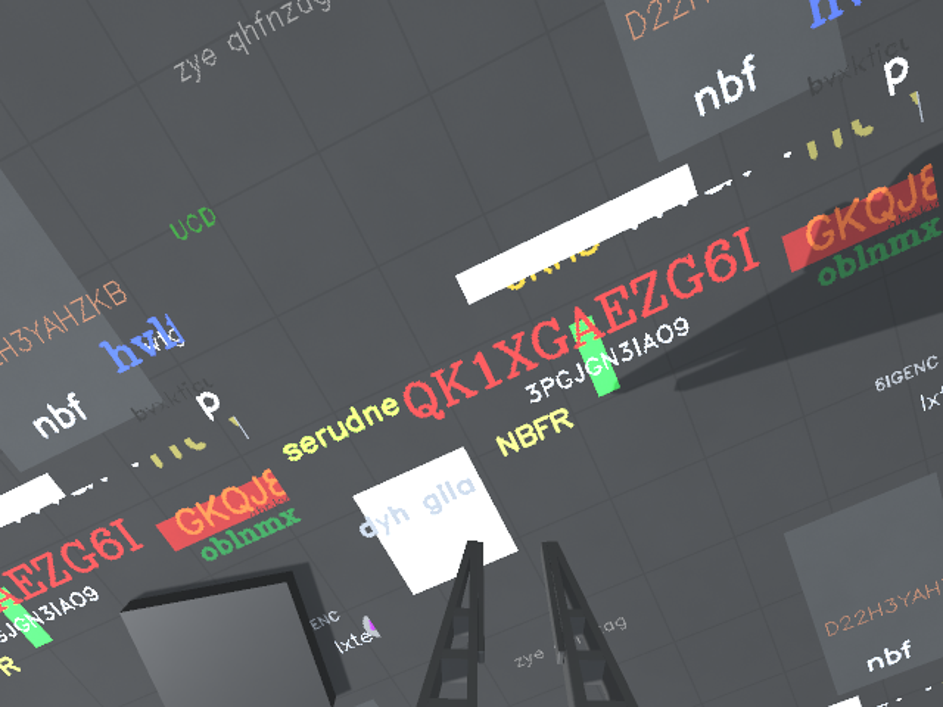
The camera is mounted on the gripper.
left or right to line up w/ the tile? Left, I think.
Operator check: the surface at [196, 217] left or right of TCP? That's left.
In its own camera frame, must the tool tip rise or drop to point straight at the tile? Shift down, then it points at the tile.
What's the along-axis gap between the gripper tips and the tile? Around 0.9 inches to go.
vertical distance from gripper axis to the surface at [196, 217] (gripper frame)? I'd say 3.5 inches up.
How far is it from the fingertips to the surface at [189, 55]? Distance is 7.3 inches.
